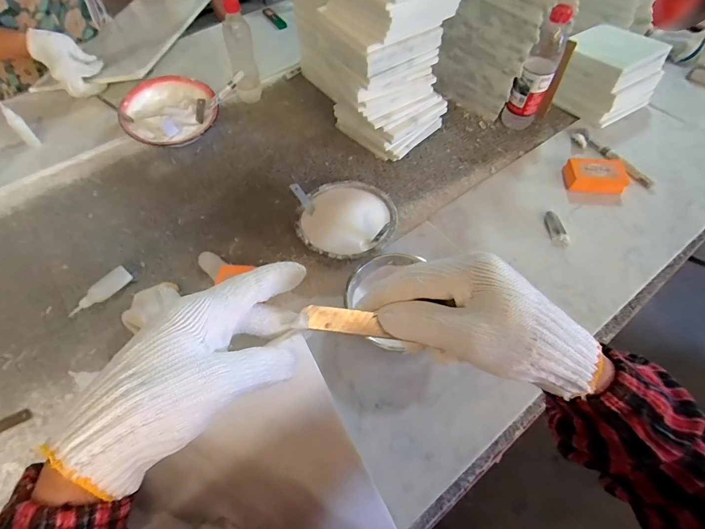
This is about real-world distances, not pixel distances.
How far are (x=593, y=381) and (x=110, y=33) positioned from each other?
133.7 centimetres

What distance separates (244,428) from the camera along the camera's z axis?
0.862 ft

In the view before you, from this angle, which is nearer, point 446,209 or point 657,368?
point 657,368

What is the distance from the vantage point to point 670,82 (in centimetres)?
87.3

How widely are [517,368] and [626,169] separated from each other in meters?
0.669

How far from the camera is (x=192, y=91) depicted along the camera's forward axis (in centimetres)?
79.4

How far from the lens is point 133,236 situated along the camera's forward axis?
649 mm

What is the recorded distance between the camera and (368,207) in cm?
62.5

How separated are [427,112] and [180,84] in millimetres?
529

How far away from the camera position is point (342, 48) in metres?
0.610

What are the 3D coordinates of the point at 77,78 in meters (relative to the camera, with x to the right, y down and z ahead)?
(-0.602, -0.406, 0.784)

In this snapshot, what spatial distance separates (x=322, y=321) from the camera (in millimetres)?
262

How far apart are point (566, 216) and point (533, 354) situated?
53.6 cm

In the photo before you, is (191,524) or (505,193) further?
(505,193)

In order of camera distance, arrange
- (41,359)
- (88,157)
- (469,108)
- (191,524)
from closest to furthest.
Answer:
(191,524) → (41,359) → (88,157) → (469,108)

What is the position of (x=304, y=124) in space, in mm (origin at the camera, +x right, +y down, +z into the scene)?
(-108, -312, 818)

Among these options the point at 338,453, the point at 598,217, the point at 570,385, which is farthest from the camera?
the point at 598,217

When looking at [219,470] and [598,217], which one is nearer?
[219,470]

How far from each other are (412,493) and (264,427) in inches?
10.55

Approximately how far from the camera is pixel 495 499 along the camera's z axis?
1116 millimetres

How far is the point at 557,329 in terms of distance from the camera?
224 millimetres

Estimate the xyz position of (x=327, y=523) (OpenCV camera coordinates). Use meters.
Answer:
(-0.023, 0.229, 0.332)

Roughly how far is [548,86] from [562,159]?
0.148m
